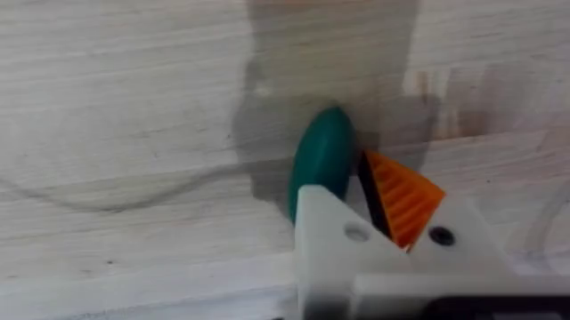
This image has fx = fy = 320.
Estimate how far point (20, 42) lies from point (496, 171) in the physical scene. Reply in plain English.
The estimated distance from point (20, 42) to point (496, 171) is 27.1cm.

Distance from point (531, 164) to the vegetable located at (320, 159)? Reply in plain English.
The vector from the vegetable located at (320, 159) to point (531, 164) has a length of 14.4cm.

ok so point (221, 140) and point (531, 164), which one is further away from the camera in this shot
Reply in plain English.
Of point (221, 140) and point (531, 164), the camera is farther from point (531, 164).

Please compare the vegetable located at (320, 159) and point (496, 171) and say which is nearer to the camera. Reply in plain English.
From the camera's viewpoint, the closer of the vegetable located at (320, 159) and point (496, 171) is the vegetable located at (320, 159).

